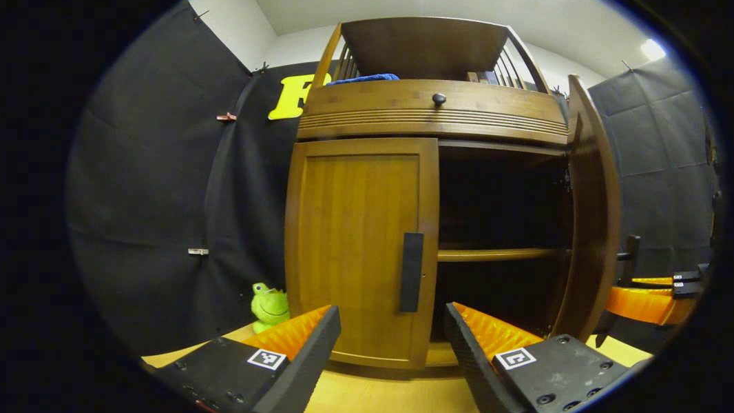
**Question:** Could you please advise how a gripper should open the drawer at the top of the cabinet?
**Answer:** Grasp the knob at the front firmly and pull it gently straight outward.

**Question:** Order pixel (481,140) and the bright green frog toy @ (269,305) by distance to the camera: which is closest?
**Answer:** Pixel (481,140).

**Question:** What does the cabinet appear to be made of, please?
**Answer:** Brown wood

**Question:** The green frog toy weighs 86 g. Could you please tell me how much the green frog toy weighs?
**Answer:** The green frog toy weighs 86 g.

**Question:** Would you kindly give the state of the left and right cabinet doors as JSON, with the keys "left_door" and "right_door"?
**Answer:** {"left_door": "shut", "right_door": "open"}

